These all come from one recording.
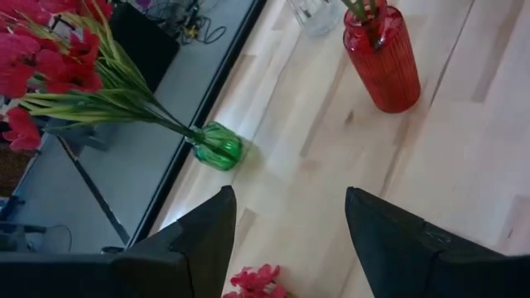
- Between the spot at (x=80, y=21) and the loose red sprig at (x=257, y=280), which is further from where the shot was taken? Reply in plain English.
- The loose red sprig at (x=257, y=280) is deeper.
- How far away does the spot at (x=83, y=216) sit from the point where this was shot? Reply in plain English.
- Looks like 259.9 cm.
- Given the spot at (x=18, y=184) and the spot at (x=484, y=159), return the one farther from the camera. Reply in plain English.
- The more distant is the spot at (x=18, y=184).
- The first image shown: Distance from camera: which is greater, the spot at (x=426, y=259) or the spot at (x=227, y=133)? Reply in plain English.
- The farther one is the spot at (x=227, y=133).
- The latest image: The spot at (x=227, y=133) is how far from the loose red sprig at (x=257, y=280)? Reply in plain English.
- Straight line: 21.5 cm.
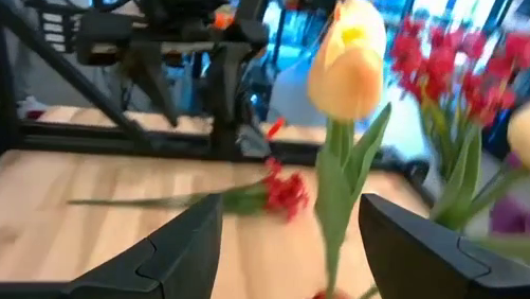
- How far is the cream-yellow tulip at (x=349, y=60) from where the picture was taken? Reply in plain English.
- About 13.1 cm.
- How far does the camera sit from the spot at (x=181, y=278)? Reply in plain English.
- The spot at (x=181, y=278) sits about 6.5 cm away.
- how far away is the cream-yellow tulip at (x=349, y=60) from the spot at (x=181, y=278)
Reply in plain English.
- roughly 10.0 cm
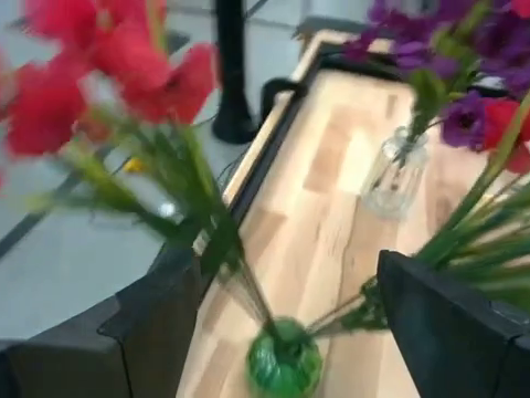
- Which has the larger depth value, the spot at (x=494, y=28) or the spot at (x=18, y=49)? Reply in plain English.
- The spot at (x=18, y=49) is the more distant one.
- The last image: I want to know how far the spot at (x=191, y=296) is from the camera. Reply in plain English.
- 9.4 cm from the camera.
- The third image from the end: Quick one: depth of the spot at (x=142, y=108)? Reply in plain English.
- The camera is 28.2 cm from the spot at (x=142, y=108).
